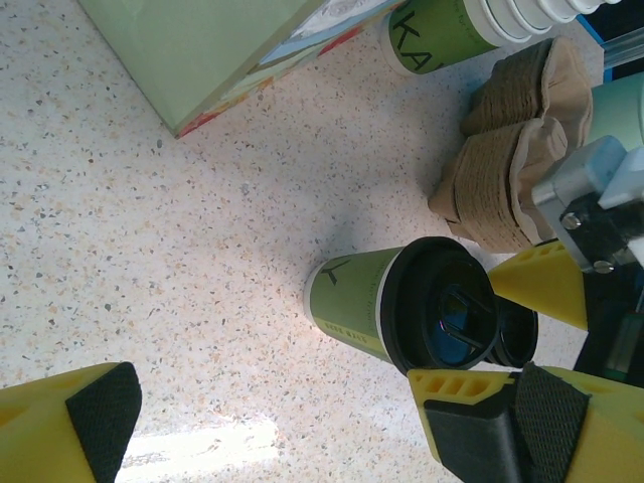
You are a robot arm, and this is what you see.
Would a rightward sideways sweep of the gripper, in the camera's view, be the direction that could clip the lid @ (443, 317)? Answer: Yes.
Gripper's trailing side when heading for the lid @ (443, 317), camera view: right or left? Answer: Left.
